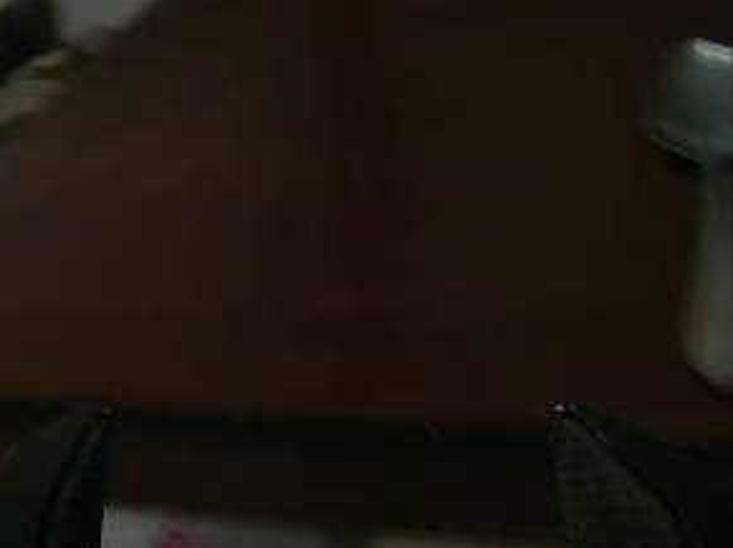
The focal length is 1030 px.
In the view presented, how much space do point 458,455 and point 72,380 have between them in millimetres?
133

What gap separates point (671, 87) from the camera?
15.73 inches

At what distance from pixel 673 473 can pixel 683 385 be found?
20.7 centimetres

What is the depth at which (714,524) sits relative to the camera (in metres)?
0.088

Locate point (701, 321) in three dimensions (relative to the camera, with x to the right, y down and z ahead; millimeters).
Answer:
(93, 14, 308)

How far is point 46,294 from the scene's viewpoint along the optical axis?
0.391m

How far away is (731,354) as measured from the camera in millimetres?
294

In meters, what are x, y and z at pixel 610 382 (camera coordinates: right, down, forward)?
(0.066, 0.030, 0.296)

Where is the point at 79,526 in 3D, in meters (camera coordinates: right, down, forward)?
(-0.025, 0.022, 0.087)

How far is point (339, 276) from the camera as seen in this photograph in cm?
36.4

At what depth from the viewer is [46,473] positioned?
8.8 centimetres

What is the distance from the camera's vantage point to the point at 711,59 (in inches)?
15.34

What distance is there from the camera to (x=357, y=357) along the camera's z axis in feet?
1.062

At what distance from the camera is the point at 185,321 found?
0.358m
